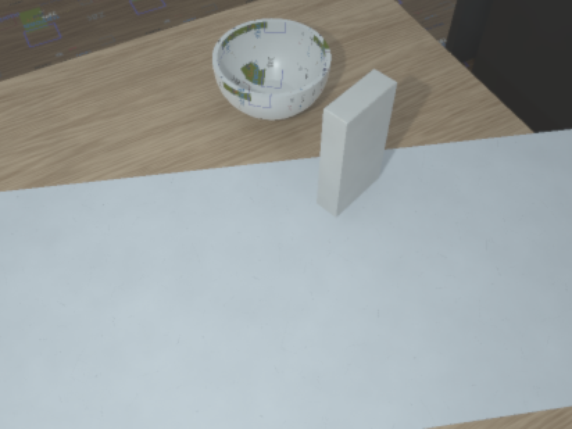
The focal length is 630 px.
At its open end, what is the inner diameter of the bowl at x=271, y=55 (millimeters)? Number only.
112
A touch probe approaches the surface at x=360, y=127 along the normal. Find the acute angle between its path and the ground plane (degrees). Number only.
0
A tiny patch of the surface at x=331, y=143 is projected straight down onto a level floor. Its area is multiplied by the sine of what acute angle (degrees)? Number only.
0
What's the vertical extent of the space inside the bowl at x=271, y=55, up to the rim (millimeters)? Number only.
60
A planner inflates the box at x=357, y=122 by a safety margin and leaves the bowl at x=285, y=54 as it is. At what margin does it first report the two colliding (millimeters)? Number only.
67
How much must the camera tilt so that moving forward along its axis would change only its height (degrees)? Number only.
35
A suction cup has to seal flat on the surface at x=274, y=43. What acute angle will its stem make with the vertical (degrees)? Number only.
71
